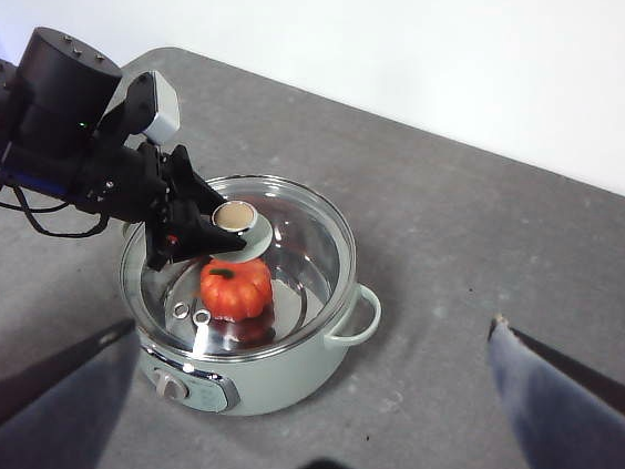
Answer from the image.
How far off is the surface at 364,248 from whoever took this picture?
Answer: 0.703m
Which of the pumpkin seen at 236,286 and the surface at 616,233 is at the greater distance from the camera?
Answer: The surface at 616,233
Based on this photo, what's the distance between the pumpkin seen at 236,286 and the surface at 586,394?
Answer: 0.456m
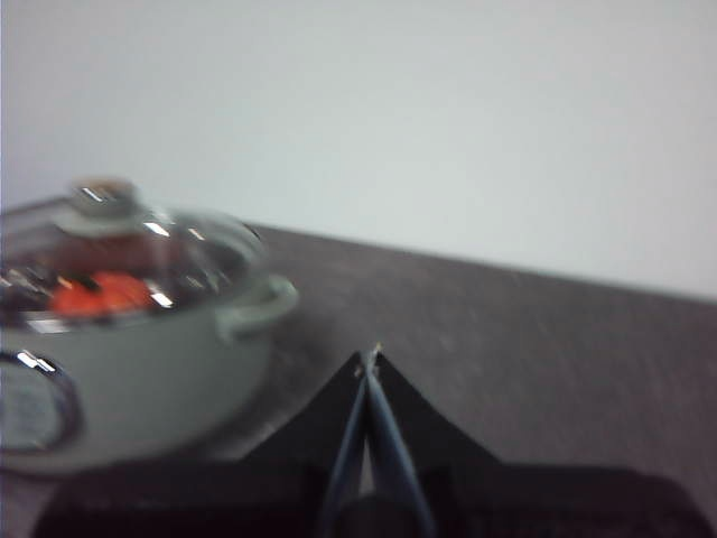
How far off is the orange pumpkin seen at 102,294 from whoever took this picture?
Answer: 0.402m
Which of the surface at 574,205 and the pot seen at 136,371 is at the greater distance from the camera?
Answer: The surface at 574,205
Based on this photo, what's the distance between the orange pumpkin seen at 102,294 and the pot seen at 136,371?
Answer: 0.108m
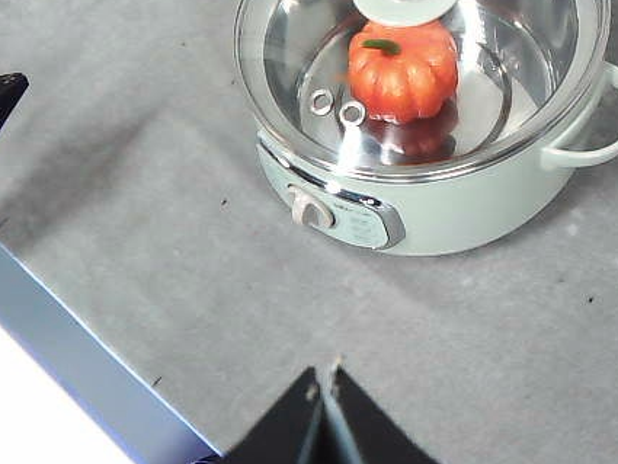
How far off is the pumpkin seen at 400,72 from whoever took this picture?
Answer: 0.451m
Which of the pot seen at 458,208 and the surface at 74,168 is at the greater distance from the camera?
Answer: The surface at 74,168
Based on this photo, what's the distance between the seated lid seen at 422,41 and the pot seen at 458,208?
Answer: 0.121m
